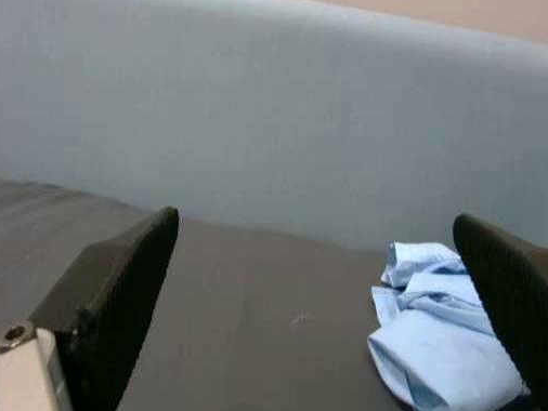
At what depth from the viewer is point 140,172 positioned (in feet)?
2.602

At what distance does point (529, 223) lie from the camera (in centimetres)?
74.7

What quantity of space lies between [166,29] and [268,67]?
8.25 inches

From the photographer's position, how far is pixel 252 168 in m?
0.776

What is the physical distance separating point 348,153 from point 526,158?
0.371 m

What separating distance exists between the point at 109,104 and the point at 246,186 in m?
0.318

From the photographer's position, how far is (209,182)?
79.5 centimetres

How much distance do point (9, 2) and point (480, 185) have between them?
998 millimetres

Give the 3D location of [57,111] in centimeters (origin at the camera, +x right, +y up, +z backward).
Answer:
(-46.1, 14.9, -76.6)

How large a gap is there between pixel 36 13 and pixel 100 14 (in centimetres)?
12.7

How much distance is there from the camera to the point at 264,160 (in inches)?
30.27

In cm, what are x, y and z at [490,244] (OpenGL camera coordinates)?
(6.7, -0.9, -10.5)

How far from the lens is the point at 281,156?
2.500ft

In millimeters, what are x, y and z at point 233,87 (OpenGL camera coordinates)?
(-83, 183, -735)

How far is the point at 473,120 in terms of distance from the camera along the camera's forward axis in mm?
704

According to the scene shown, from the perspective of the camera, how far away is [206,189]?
79.9 cm

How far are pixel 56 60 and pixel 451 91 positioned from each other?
31.51 inches

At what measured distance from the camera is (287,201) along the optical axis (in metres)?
0.790
